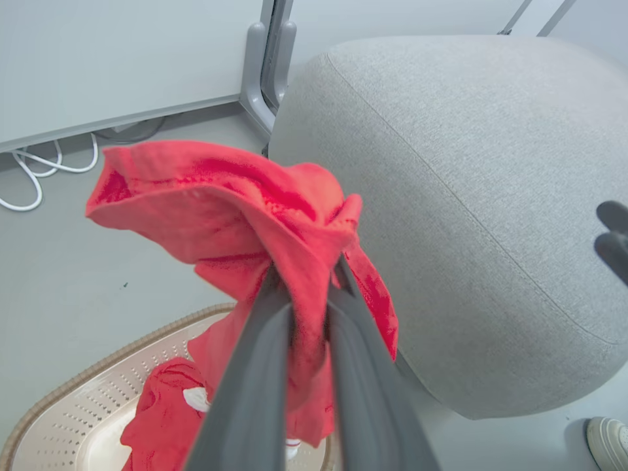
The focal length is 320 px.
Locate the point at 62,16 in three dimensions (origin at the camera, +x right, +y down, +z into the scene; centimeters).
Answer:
(-35.9, -31.2, 42.9)

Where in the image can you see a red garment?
(214, 195)

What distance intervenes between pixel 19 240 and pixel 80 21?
360 mm

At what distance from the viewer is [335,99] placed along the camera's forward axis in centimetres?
42.2

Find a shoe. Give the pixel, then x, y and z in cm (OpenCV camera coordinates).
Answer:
(616, 445), at (55.2, 38.4, 55.3)

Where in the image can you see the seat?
[488, 163]

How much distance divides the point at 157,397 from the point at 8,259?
1.152 feet

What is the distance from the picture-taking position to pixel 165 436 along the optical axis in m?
0.384

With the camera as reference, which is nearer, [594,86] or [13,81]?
[13,81]

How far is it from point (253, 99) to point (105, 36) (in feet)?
1.056

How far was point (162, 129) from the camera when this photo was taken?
72.4cm

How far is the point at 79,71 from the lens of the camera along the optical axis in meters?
0.500

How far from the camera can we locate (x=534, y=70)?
532 mm

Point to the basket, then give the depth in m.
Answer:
(115, 356), 0.337 m

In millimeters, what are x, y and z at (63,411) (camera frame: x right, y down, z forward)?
(-259, 182, 325)

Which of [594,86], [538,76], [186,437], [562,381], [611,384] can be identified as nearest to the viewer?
[562,381]

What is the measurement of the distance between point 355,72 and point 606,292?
1.248 feet

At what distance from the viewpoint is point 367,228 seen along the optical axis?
1.405ft

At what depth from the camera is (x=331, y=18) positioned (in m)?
0.717

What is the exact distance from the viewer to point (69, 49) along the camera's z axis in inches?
18.33

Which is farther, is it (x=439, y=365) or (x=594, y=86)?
(x=594, y=86)
